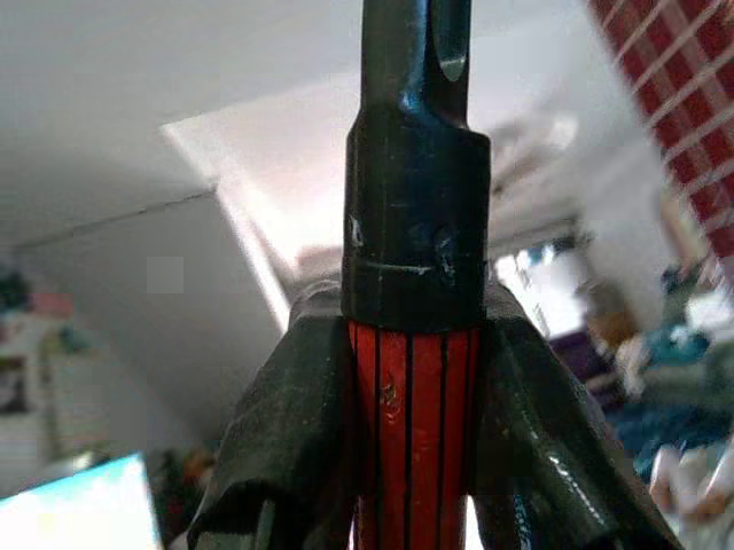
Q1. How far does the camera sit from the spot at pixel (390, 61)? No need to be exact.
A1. Around 0.06m.

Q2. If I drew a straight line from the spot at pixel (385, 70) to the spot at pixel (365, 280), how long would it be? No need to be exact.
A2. Somewhere around 0.03m.

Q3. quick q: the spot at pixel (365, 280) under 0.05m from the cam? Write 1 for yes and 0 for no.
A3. 0

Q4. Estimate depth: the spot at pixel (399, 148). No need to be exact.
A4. The camera is 0.06m from the spot at pixel (399, 148).

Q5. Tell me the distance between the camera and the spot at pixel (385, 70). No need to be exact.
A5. 0.06m or so.

